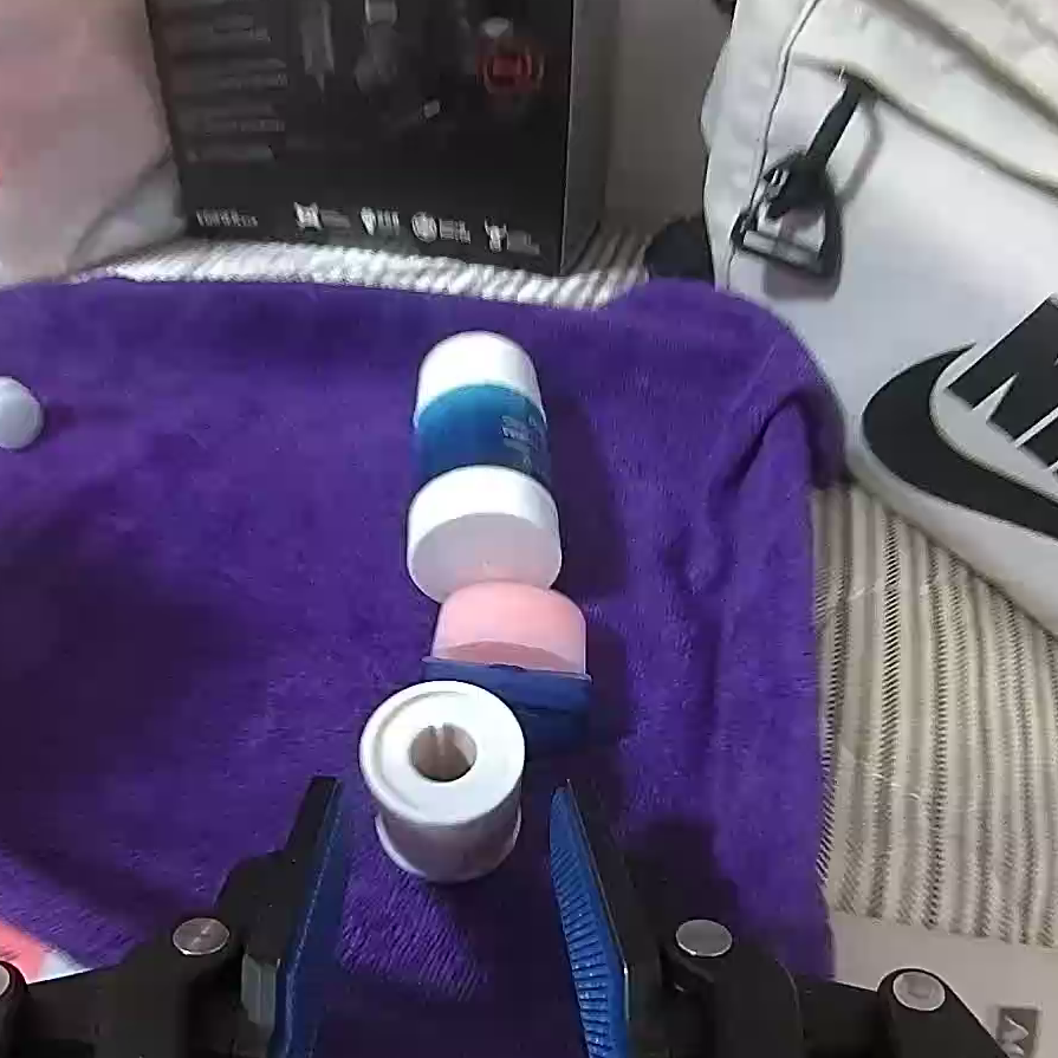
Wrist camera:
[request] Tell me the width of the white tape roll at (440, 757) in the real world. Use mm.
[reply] Approximately 27 millimetres
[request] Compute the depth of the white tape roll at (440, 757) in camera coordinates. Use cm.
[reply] Approximately 13.3 centimetres
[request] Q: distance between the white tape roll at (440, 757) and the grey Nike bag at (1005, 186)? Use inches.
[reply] Approximately 8.0 inches
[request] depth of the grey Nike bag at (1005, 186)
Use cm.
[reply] Approximately 12.4 centimetres
